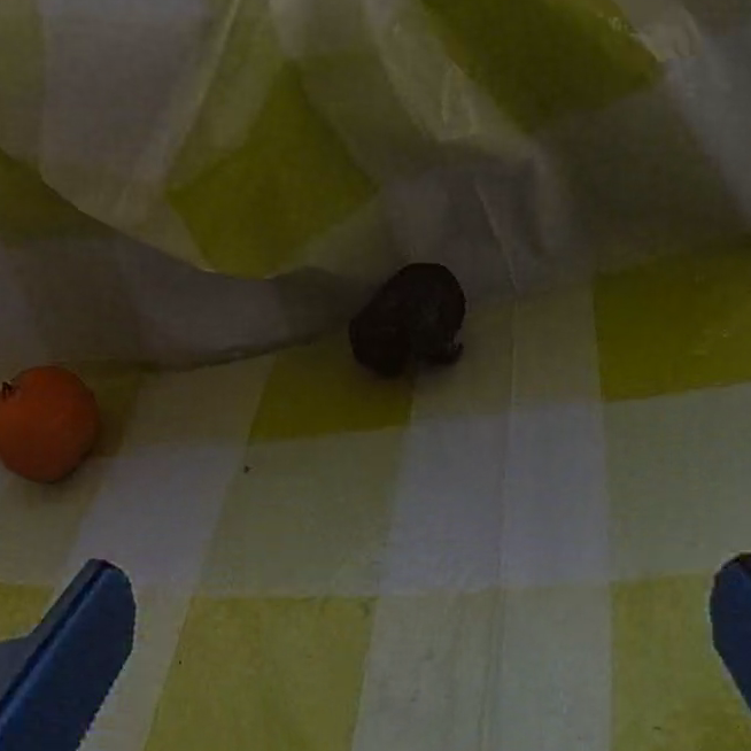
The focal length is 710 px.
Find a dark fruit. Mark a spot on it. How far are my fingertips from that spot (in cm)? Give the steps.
Where the fingertips would meet: pixel (429, 564), depth ≈ 12.9 cm
Dark fruit: pixel (407, 335), depth ≈ 21.2 cm
Forward = object depth − fingertip depth = 21.2 − 12.9 = 8.3 cm
Right of the fingertips ≈ -0.6 cm
Down from the fingertips ≈ -4.6 cm
Total distance = √(forward² + right² + down²) = √(8.3² + (-0.6)² + (-4.6)²) = 9.5 cm
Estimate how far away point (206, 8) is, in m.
0.161
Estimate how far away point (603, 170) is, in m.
0.210
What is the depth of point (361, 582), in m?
0.175
